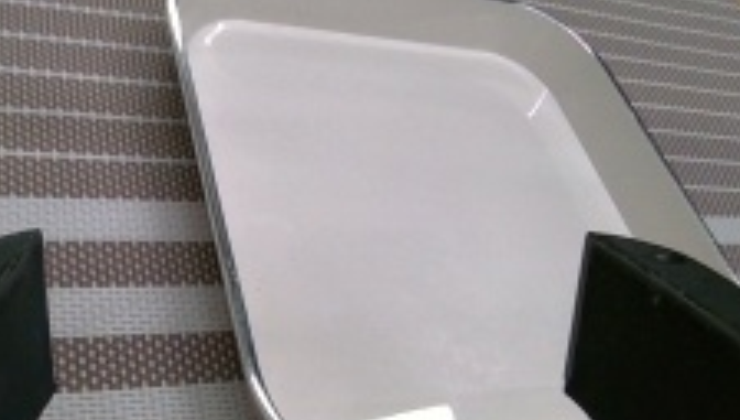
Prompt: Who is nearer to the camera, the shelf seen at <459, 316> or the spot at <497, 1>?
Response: shelf not visible

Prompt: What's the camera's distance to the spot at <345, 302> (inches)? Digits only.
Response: 7

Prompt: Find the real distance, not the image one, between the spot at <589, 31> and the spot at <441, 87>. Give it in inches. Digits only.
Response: 4

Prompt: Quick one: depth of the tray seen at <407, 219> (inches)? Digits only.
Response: 8

